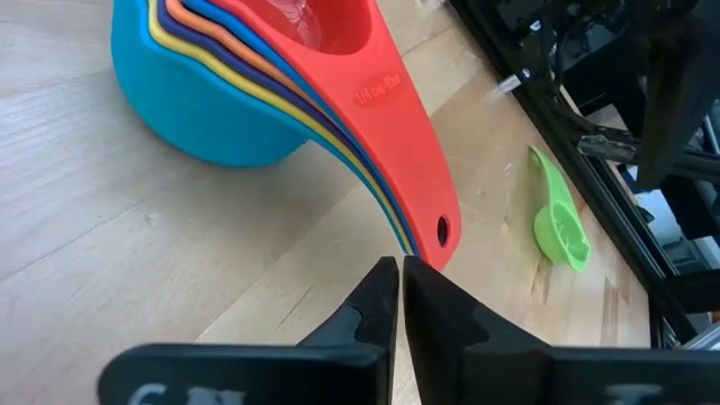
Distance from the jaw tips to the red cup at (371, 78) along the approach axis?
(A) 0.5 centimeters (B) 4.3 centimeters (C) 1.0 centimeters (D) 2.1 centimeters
D
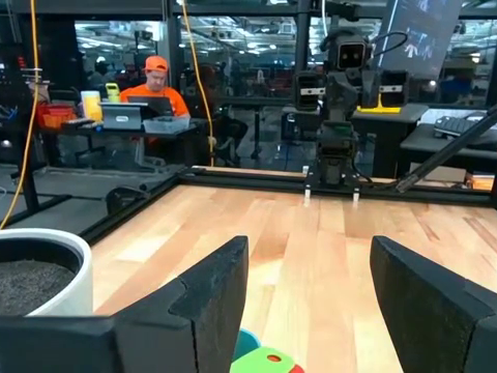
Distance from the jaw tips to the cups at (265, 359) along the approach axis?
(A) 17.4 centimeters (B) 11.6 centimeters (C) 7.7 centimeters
C
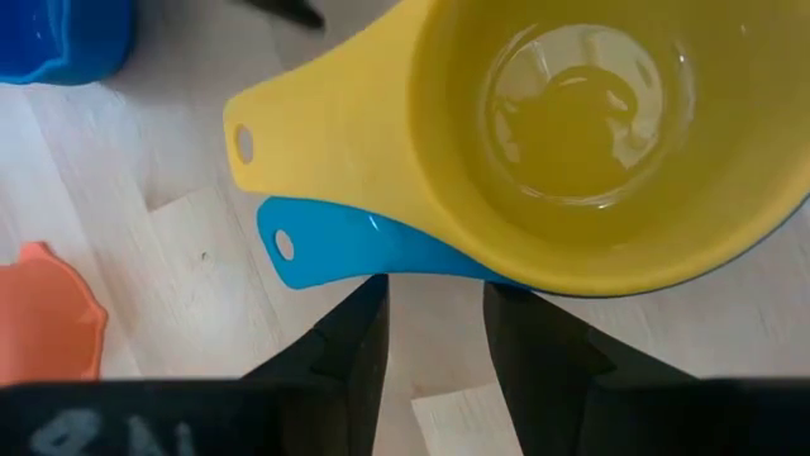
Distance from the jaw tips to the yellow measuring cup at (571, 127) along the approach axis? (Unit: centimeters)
1.5 centimeters.
